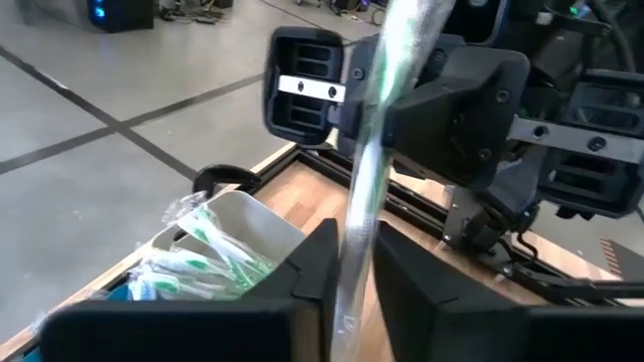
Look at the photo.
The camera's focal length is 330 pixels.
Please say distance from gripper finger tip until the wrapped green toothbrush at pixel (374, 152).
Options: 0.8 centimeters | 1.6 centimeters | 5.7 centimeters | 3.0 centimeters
3.0 centimeters
